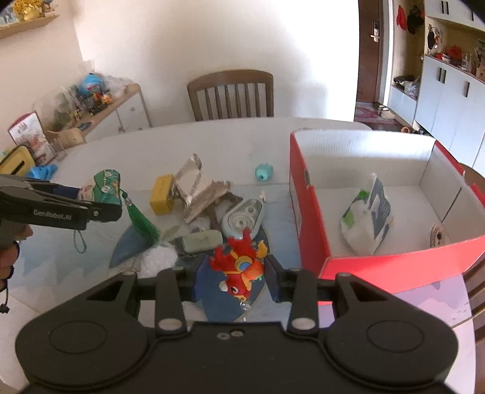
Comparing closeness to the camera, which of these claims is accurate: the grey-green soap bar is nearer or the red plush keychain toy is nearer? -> the red plush keychain toy is nearer
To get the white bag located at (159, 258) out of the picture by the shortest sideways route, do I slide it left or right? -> left
